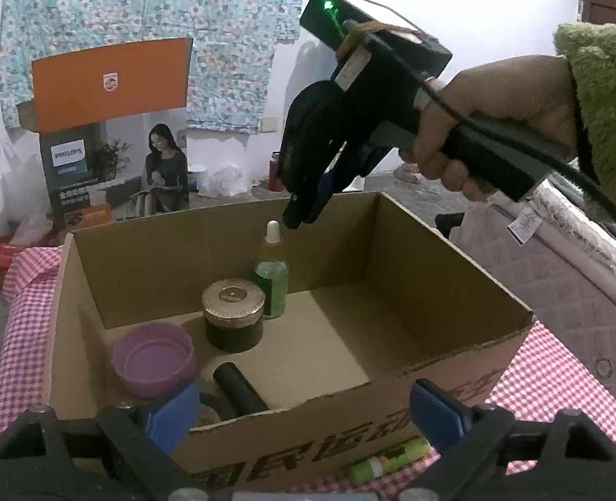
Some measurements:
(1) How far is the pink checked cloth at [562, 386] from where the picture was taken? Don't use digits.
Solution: Thirty-three centimetres
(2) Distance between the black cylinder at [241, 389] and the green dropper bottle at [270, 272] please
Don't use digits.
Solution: Twelve centimetres
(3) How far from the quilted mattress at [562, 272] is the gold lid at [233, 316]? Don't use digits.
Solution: Sixty-three centimetres
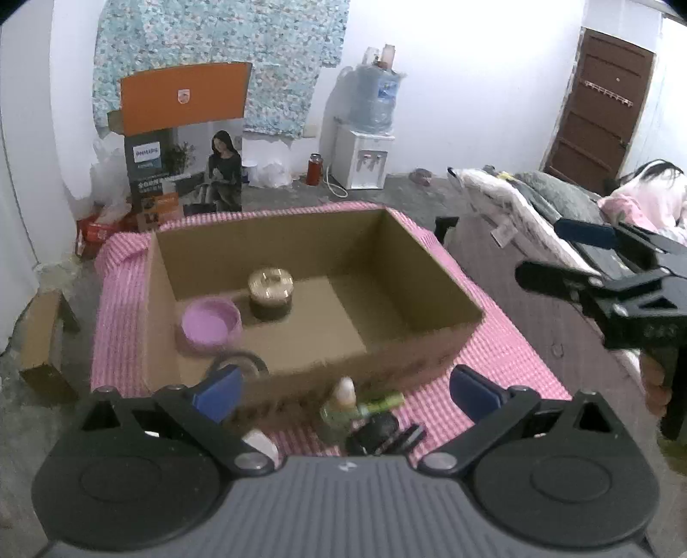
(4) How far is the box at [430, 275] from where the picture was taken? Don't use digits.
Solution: Thirty-seven centimetres
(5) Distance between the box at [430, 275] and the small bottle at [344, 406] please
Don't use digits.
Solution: Nineteen centimetres
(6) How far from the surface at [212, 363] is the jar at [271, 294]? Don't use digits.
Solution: Eleven centimetres
